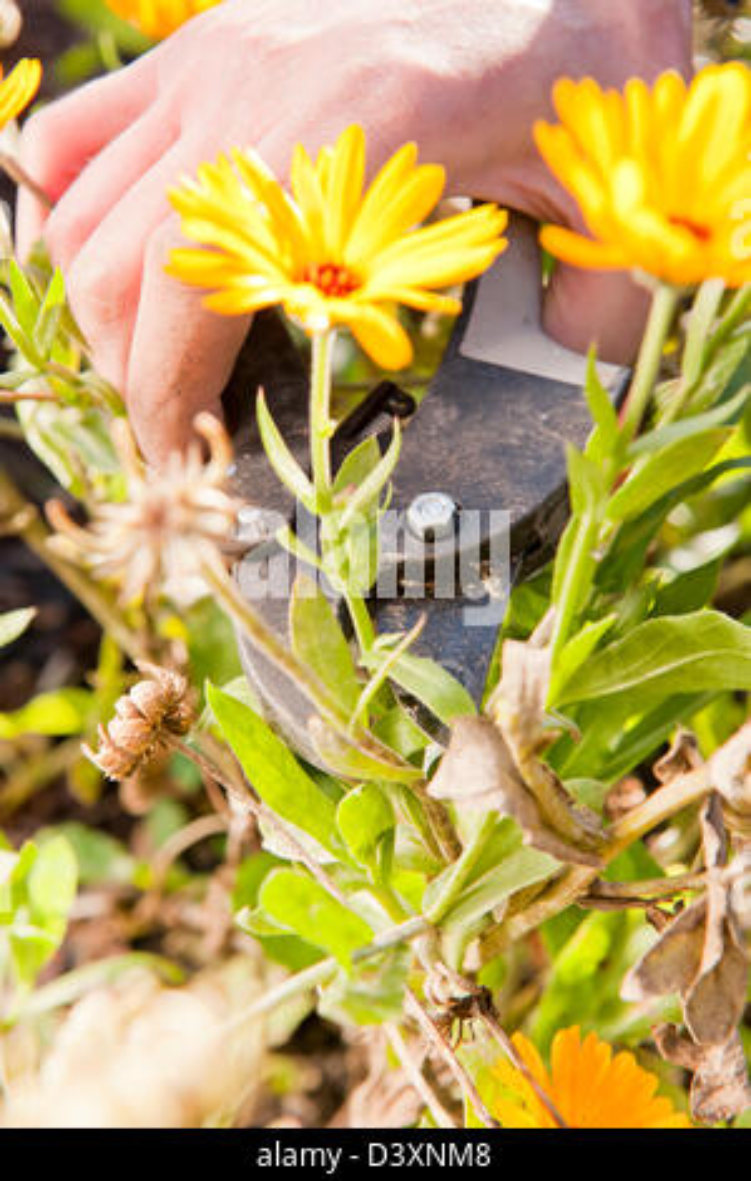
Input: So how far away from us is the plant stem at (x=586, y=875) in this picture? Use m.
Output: about 0.324m
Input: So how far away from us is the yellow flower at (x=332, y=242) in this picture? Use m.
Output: about 0.293m
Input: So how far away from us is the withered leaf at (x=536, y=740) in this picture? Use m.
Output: about 0.282m
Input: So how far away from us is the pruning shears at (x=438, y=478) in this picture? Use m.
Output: about 0.344m
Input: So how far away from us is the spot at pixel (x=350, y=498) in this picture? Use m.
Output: about 0.306m
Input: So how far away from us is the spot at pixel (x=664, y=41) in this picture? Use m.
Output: about 0.367m
